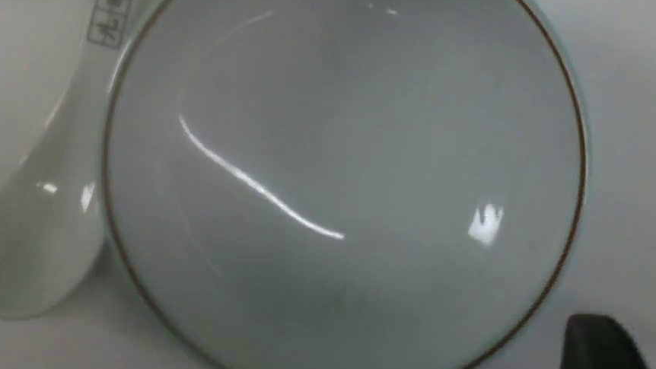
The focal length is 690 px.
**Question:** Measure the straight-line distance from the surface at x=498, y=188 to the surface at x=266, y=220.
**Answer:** Around 0.08 metres, point to point.

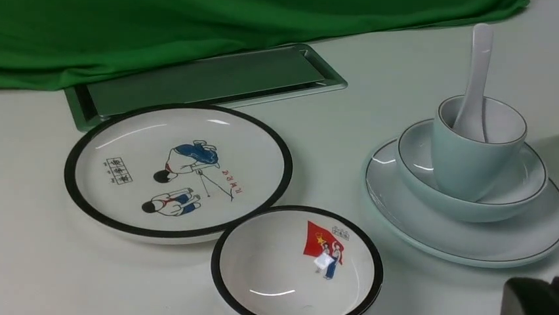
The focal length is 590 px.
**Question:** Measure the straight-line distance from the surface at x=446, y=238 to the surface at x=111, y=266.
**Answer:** Around 0.27 metres, point to point.

